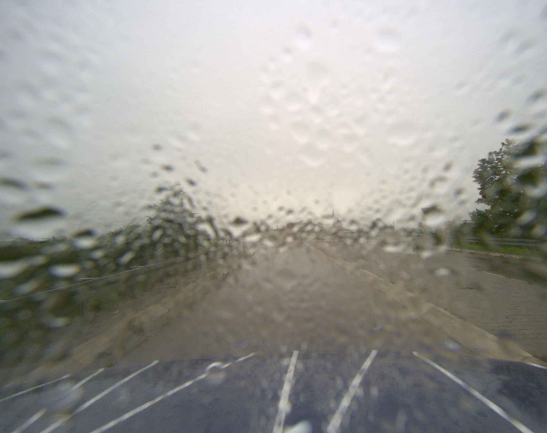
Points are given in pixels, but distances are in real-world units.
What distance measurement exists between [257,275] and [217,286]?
1.91 meters

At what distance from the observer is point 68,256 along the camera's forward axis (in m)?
31.1

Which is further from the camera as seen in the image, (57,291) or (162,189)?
(57,291)

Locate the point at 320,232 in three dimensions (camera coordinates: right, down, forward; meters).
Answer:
(7.79, 2.65, 37.09)

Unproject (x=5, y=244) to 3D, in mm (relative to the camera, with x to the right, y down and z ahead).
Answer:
(-35581, 3956, 34975)

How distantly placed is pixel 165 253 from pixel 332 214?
1560cm

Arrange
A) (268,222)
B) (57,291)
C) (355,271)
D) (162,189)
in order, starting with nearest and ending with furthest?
(355,271) → (162,189) → (57,291) → (268,222)

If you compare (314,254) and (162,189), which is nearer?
(314,254)

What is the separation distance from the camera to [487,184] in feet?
83.1

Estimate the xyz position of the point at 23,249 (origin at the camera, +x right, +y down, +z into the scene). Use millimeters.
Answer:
(-33892, 4675, 35362)

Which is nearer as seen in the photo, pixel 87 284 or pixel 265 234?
pixel 87 284

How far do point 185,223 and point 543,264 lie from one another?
79.1ft

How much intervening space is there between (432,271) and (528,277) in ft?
25.1

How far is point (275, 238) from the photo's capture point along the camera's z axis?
35721mm

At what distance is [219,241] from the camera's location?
27.3 metres

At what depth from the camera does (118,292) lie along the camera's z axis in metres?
4.63

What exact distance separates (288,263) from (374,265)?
4460 millimetres

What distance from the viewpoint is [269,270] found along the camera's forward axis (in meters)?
9.72

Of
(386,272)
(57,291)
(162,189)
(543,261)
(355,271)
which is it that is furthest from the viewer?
(57,291)

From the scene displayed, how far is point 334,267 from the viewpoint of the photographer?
9.60 meters

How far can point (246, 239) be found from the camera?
38.8 m

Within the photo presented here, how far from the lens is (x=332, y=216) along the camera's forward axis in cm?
2337

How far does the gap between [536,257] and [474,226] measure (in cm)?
2067
